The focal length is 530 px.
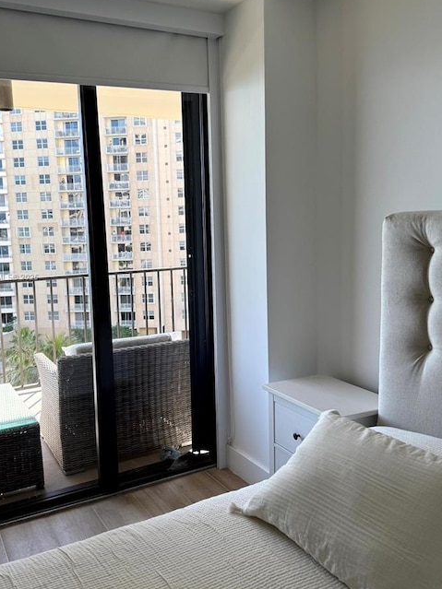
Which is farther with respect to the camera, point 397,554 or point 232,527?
point 232,527

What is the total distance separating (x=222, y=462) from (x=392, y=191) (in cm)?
179

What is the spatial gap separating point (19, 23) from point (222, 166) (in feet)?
3.87

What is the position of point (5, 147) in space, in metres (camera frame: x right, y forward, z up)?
(-1.01, 2.44, 0.69)

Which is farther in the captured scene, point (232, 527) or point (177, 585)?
point (232, 527)

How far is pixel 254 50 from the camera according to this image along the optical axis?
2.52m

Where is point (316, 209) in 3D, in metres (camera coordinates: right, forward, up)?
(0.48, 2.67, 0.43)

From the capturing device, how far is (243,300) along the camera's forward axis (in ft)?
9.28

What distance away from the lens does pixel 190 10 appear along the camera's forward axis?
2609mm

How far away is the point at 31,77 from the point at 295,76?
123cm

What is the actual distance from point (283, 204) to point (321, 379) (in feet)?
2.91

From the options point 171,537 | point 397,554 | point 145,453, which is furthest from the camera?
point 145,453

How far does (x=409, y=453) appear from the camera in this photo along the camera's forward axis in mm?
1478

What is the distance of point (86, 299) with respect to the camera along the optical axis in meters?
2.70

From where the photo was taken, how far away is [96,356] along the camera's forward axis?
275 cm

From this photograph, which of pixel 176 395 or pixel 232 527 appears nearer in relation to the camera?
pixel 232 527

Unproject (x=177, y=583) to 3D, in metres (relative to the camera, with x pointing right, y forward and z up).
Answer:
(-0.11, 1.32, -0.71)

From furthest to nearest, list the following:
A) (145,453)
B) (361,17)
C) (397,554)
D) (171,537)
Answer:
(145,453)
(361,17)
(171,537)
(397,554)

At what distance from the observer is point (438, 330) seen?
1.86 metres

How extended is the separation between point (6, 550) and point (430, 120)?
2565 millimetres

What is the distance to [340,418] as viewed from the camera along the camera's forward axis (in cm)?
174

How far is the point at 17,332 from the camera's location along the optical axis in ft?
8.57

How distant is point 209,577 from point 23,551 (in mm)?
1404
